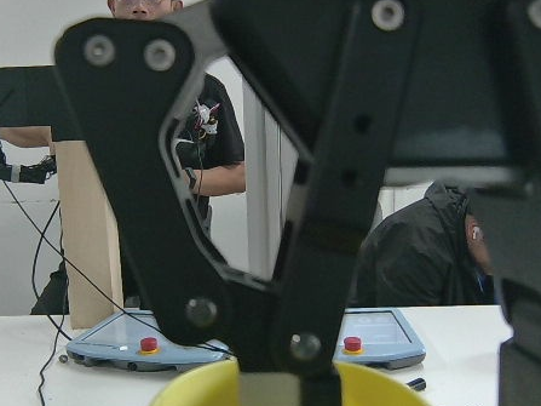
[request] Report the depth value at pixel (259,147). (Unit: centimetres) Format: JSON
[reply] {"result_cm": 49.9}
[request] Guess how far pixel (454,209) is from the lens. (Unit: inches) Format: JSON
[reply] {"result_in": 58.1}
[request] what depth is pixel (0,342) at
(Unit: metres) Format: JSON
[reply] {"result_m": 1.103}
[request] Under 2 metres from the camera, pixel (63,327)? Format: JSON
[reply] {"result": true}
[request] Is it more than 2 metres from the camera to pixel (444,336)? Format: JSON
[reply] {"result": false}
